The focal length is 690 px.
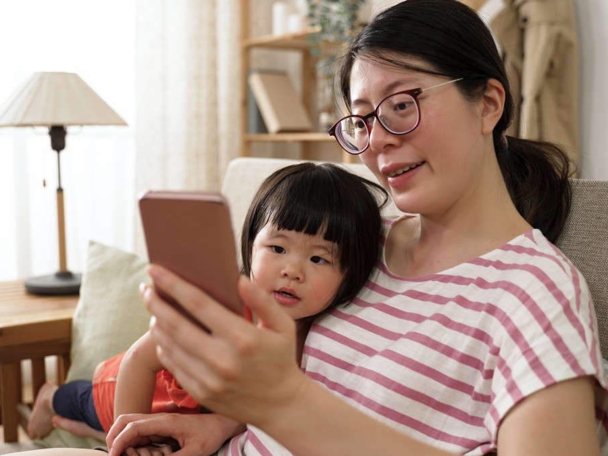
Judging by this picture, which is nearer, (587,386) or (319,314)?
(587,386)

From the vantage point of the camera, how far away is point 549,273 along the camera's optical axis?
88 centimetres

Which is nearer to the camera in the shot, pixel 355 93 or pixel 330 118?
pixel 355 93

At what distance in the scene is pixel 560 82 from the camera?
89.6 inches

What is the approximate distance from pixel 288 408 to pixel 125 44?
107 inches

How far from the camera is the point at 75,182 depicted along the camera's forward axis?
305 centimetres

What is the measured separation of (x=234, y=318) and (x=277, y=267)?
50cm

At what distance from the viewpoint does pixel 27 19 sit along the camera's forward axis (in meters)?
2.86

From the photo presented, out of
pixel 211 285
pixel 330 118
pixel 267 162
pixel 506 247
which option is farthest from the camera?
pixel 330 118

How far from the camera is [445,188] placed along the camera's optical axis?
1.01 meters

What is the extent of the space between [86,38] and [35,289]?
133cm

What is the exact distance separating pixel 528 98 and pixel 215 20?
1.63 m

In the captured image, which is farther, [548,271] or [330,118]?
[330,118]

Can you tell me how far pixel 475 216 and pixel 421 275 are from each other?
0.12 metres

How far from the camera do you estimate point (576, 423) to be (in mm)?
759

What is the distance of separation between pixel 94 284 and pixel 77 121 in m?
0.56

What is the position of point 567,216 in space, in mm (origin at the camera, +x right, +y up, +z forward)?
(414, 18, 1101)

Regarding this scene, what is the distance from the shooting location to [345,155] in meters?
2.95

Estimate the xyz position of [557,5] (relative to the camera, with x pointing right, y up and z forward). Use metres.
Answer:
(0.80, 0.70, 2.20)

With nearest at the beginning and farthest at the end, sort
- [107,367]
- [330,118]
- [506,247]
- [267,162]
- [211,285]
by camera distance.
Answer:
1. [211,285]
2. [506,247]
3. [107,367]
4. [267,162]
5. [330,118]

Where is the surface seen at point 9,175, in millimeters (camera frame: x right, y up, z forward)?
(-1259, 226, 2924)

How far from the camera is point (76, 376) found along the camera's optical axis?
1648 millimetres

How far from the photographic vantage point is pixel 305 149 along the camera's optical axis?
3.47 metres
